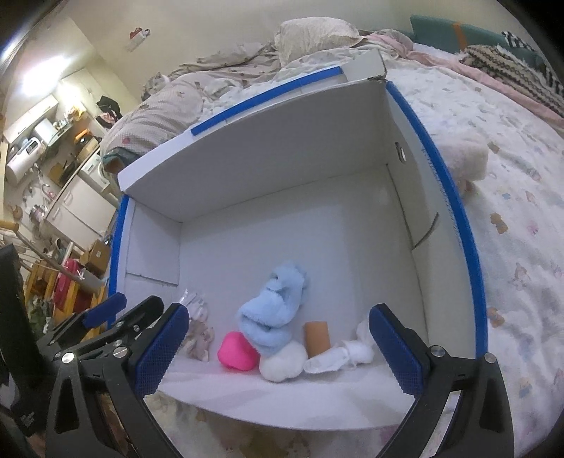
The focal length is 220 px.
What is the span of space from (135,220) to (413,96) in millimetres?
641

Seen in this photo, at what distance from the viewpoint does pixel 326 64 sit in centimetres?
62.4

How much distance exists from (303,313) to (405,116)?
20.5 centimetres

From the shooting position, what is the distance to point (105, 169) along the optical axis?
0.431 m

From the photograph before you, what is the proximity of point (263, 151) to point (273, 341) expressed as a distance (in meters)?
0.182

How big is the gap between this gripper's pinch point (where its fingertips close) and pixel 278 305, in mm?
51

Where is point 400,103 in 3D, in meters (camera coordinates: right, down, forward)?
(0.088, -0.103, 0.116)

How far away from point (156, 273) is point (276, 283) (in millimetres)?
194

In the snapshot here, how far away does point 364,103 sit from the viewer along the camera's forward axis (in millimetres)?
151

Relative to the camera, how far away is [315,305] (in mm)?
220

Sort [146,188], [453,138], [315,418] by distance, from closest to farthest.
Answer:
1. [315,418]
2. [453,138]
3. [146,188]

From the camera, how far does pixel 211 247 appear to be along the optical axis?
0.301 meters

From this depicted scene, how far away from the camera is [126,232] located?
0.234m

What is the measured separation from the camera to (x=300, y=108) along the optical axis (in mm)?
161

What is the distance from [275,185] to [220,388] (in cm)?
23.4

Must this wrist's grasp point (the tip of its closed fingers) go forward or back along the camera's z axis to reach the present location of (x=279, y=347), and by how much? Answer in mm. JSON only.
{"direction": "forward", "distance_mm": 44}

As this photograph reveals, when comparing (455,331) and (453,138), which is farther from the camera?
(453,138)

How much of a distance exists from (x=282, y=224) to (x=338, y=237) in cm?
7.2

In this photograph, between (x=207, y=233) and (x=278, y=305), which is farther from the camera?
(x=207, y=233)

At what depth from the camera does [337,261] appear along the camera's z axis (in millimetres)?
224

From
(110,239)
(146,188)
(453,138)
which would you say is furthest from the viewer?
(110,239)

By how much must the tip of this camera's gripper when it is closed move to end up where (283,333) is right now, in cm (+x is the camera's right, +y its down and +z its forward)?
(0.2, 4.1, 4.9)

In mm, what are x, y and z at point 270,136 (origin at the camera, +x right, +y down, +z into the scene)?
(-10, -104, 191)

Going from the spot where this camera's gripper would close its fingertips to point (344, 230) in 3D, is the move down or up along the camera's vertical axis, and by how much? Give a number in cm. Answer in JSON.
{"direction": "up", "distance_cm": 5.1}

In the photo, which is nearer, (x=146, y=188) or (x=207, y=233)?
(x=146, y=188)

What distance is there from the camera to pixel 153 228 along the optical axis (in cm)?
28.5

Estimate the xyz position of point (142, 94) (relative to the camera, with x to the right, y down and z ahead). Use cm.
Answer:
(-82.8, -89.3, 86.5)
